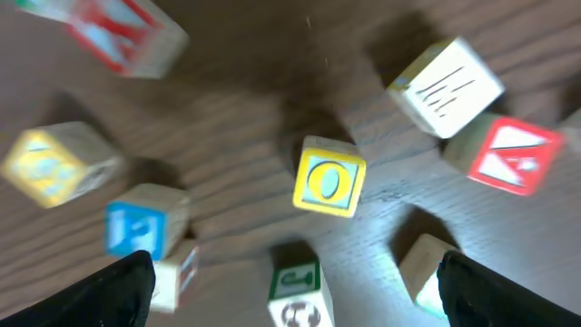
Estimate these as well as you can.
### If the green-bordered cube near <300, 299> and the yellow-faced block near <51, 168> exchange spots in this image, where does the yellow-faced block near <51, 168> sit relative to the green-bordered cube near <300, 299>, left or right?
right

### If the red-faced cube near <503, 150> rolls and bumps the green-bordered cube near <300, 299>, does the green-bordered cube near <300, 299> get pushed right or left as the camera sees it?
left

### Viewed from the camera, which direction does the red-faced cube near <503, 150> move if it trades places with the yellow-faced block near <51, 168>: right or left?
left

### With scissors working down from the picture's top, which of the green-bordered cube near <300, 299> or the red-faced cube near <503, 150> do they reach first?
the red-faced cube

